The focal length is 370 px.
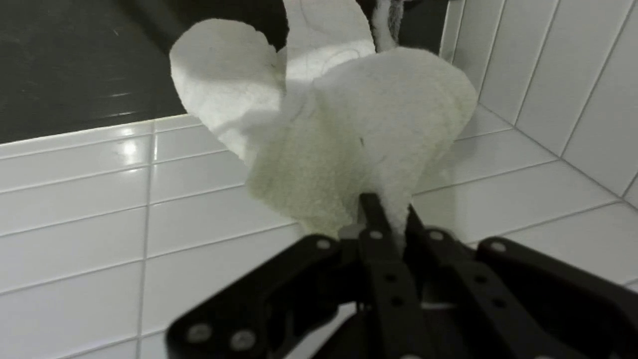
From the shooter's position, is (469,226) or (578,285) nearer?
(578,285)

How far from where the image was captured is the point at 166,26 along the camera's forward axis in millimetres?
444

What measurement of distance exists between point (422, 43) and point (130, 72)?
42.0cm

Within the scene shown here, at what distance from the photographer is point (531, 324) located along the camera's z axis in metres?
0.078

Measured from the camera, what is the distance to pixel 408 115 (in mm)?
147

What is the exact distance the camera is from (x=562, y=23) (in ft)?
1.262

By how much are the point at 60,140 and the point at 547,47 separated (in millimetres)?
599

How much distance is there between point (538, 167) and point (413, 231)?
1.115ft

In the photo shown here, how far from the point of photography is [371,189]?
0.485 feet

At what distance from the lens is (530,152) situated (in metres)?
0.428

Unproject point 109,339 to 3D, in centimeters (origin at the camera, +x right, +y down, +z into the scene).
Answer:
(-15.1, 11.5, 26.4)

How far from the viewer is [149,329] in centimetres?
26.8

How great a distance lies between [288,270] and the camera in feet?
0.342

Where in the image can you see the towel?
(319, 149)

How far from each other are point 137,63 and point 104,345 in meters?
0.337

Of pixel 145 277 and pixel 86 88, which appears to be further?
pixel 86 88

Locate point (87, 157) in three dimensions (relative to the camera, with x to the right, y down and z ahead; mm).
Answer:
(-281, -27, 442)

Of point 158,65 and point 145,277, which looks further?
point 158,65
